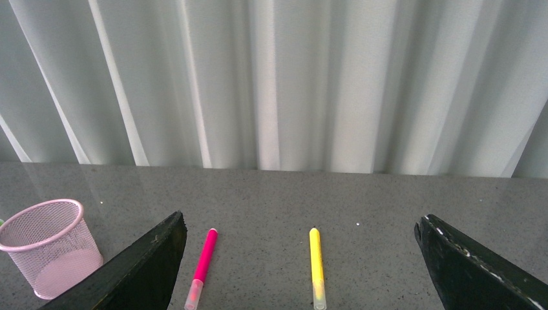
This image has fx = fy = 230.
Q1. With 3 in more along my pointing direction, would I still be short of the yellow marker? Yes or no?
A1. Yes

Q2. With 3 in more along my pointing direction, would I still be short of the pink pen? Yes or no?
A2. Yes

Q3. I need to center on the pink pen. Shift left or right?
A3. left

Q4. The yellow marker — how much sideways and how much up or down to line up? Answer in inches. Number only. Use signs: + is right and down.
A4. [2.1, 9.3]

